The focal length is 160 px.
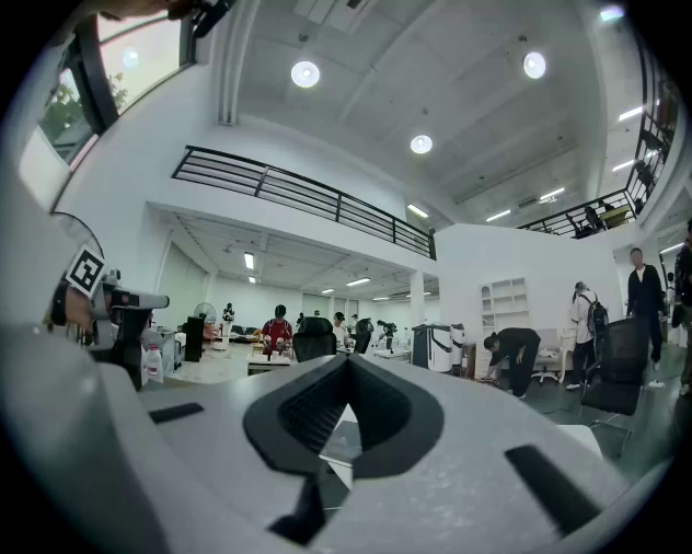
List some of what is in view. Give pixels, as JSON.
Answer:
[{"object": "notebook", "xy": [341, 439]}]

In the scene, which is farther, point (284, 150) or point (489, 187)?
point (489, 187)

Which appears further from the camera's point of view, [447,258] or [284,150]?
[447,258]

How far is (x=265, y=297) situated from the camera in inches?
259.38

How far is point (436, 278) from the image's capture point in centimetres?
427.3

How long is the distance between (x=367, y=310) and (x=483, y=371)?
5679 millimetres

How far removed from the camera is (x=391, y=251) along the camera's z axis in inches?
133.75

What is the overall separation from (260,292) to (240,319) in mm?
1362

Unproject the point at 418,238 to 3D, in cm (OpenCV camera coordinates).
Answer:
(212.6, -113.1, 449.4)

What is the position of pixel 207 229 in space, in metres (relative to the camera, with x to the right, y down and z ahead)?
(-2.897, -0.977, 2.774)

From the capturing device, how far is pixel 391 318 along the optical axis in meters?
7.445

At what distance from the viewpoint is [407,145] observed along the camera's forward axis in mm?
3840

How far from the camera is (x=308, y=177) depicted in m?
2.878

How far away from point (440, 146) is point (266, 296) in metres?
8.265

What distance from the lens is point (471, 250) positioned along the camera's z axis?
3.289m

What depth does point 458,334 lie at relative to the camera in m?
2.919

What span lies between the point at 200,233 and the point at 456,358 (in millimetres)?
6073

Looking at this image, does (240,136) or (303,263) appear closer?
(240,136)
